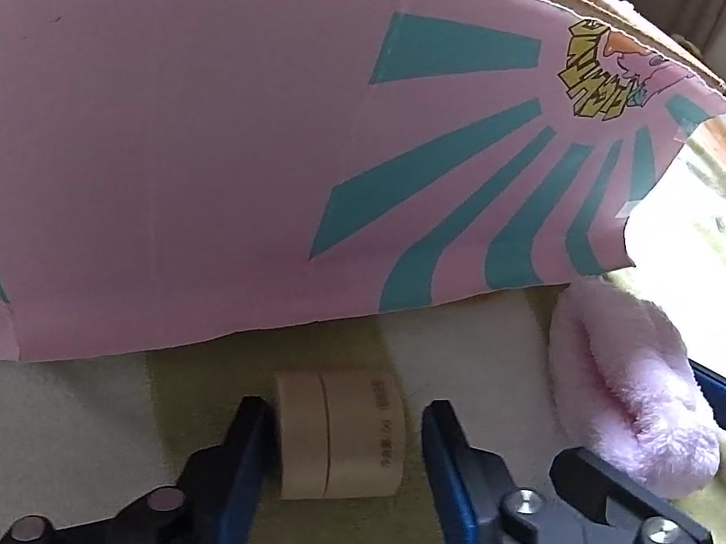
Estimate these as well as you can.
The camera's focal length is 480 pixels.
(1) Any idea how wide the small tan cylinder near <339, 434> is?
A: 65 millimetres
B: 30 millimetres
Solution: B: 30 millimetres
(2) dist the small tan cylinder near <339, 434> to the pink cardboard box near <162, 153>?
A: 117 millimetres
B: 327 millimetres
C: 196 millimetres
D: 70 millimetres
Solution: D: 70 millimetres
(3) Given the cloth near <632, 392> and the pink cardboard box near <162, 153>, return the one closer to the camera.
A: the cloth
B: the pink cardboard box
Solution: B: the pink cardboard box
